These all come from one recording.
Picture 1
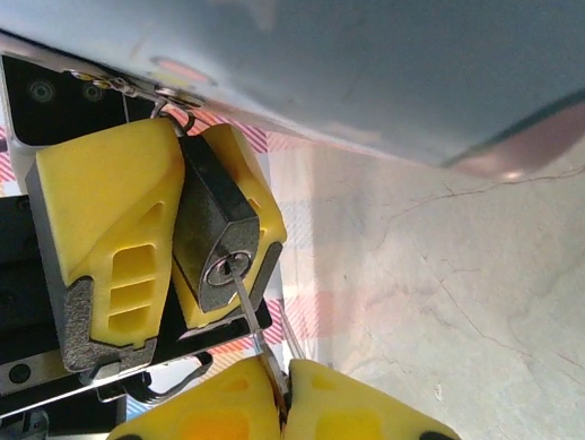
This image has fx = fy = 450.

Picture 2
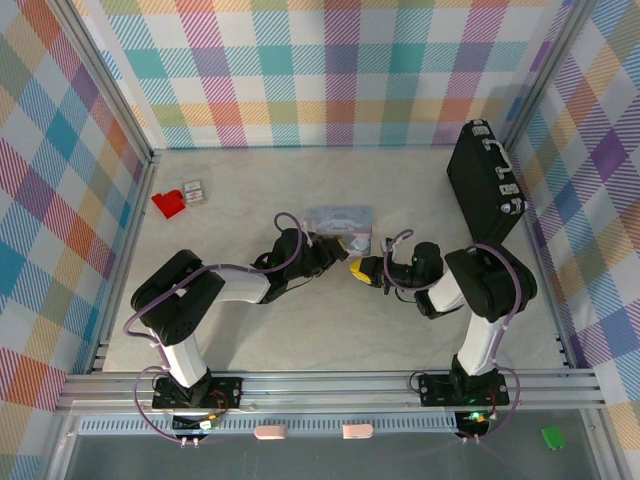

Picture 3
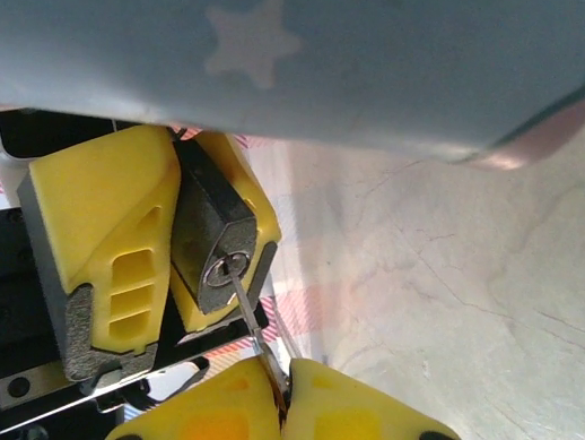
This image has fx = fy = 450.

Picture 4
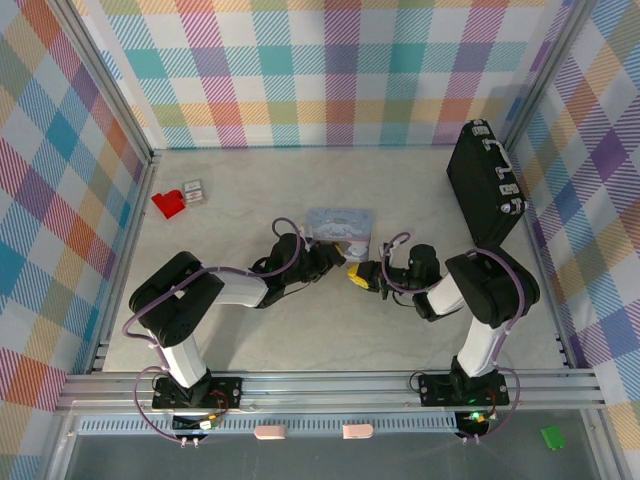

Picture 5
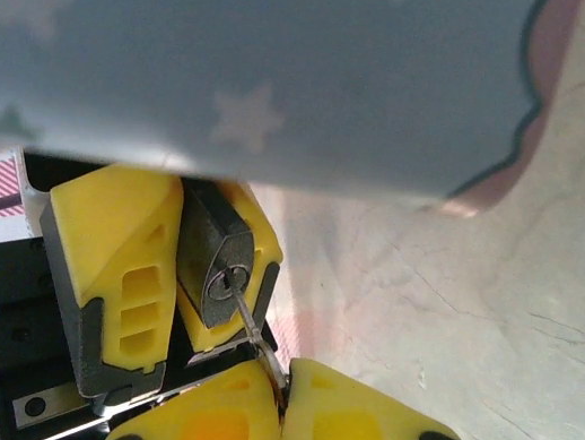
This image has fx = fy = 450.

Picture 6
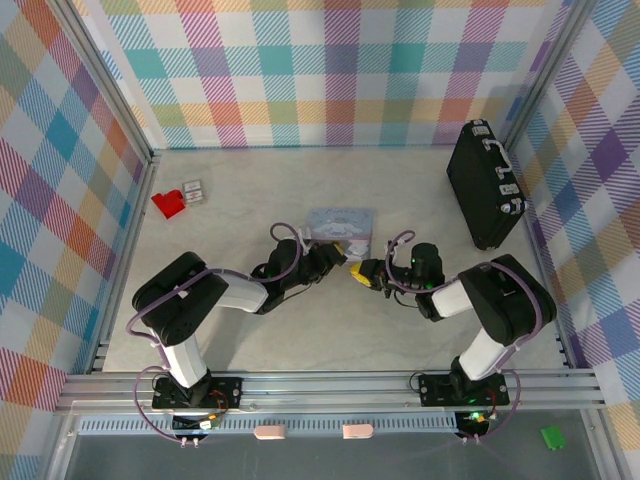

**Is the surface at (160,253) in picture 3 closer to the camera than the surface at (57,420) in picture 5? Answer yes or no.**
Yes.

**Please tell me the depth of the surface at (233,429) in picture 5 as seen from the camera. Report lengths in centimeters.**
7.2

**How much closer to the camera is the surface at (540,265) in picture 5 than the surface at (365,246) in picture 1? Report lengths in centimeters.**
15.3

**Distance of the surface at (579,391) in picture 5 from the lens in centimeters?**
11.7

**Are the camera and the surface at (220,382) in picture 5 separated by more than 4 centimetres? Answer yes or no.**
Yes.

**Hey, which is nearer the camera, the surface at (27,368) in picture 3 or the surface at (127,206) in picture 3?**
surface at (127,206) in picture 3

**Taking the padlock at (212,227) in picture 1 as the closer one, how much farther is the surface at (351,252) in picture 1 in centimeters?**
21.5

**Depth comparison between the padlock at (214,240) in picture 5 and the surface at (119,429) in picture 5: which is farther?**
padlock at (214,240) in picture 5

